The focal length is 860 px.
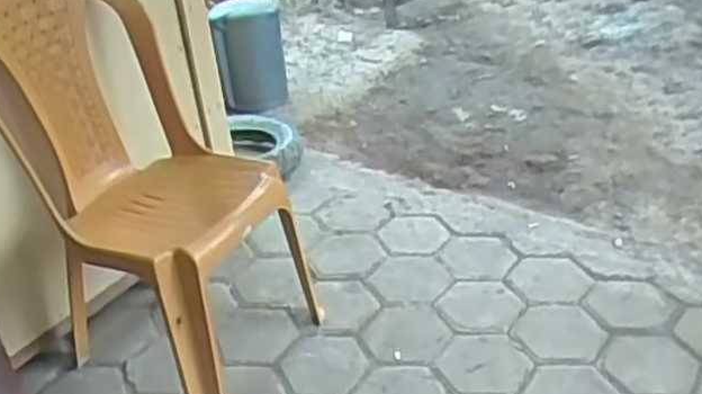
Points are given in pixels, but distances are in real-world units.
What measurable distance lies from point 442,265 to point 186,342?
0.710m

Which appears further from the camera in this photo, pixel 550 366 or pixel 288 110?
pixel 288 110

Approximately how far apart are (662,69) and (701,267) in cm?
93.0

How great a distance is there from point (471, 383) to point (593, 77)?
140.9cm

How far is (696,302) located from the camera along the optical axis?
1.905 metres

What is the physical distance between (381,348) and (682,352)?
636 millimetres

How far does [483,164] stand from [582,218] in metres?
0.359

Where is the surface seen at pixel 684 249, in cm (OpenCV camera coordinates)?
(82.5, 12.9, 209.8)

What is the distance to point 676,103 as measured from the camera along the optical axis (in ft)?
8.514

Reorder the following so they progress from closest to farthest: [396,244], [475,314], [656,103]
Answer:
[475,314] → [396,244] → [656,103]

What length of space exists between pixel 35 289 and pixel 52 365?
17.6 cm

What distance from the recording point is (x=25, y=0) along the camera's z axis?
160.9cm

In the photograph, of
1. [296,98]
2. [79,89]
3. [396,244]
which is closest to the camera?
[79,89]

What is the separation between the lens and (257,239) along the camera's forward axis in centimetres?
218.4

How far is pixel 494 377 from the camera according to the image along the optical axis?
5.879 feet

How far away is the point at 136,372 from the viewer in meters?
1.922

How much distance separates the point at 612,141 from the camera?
2.517 m

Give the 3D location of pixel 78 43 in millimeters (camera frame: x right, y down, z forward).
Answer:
(-543, -307, 1728)

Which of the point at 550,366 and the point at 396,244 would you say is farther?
the point at 396,244

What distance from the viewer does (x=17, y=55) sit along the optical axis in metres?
1.621

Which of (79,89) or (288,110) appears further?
(288,110)

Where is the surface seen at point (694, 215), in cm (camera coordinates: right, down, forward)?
(88.7, 4.8, 218.7)

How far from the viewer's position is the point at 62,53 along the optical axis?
5.551 ft
